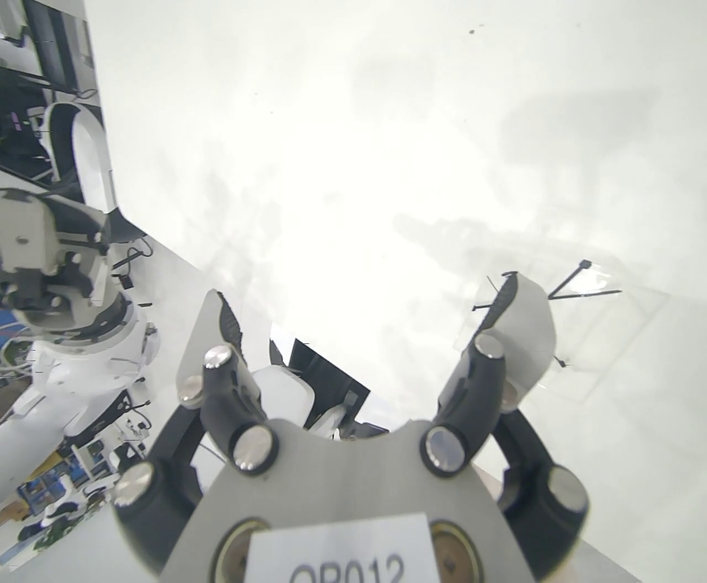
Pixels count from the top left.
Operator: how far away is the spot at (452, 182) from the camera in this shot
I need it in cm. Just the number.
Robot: 20.7
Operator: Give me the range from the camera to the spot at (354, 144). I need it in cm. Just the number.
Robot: 23.5
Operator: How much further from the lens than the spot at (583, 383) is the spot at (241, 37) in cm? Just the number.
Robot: 4.7
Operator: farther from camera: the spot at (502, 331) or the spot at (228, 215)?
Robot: spot at (228, 215)
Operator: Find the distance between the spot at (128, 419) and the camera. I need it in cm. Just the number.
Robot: 317.7
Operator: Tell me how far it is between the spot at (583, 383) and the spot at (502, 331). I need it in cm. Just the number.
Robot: 20.4
